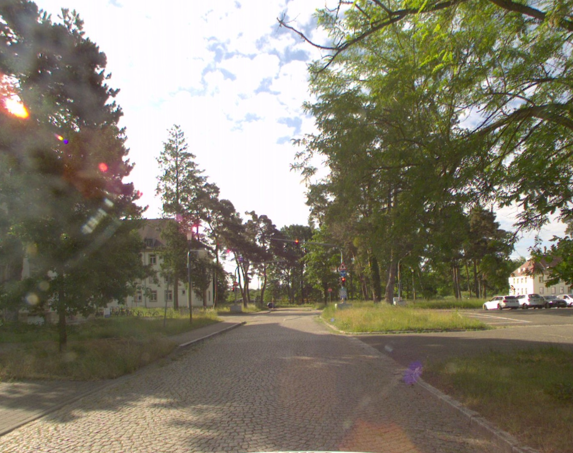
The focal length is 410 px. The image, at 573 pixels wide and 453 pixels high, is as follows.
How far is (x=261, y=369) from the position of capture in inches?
338

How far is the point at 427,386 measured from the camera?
6.54 m

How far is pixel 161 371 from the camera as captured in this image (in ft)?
30.7

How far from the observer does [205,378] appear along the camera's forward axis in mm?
7895

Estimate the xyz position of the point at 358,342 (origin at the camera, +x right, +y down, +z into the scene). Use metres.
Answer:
(2.68, 4.23, 14.64)

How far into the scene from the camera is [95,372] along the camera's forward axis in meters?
8.81

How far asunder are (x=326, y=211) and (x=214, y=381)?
15.0ft

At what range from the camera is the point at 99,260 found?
11723 millimetres

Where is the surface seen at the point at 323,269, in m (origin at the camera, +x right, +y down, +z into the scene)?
(6.06, 7.09, 66.02)

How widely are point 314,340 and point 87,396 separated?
900 cm

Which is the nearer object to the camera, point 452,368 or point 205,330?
point 452,368

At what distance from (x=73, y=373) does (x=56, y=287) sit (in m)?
2.49

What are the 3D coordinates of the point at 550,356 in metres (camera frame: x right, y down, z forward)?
(5.39, 2.60, 7.93)

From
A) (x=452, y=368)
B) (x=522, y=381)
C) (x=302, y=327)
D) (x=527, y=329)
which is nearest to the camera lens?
(x=522, y=381)

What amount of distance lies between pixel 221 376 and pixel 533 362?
5965 millimetres

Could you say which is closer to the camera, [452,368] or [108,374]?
[452,368]

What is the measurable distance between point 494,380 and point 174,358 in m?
8.47

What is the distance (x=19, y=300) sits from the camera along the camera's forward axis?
35.4 ft

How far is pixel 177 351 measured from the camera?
12.9 metres

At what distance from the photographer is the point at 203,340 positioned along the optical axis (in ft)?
54.4

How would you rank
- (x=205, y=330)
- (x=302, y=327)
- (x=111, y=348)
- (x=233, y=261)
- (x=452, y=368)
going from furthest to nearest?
(x=233, y=261) → (x=302, y=327) → (x=205, y=330) → (x=111, y=348) → (x=452, y=368)

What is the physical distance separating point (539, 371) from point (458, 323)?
1351 centimetres

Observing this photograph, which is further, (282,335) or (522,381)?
(282,335)
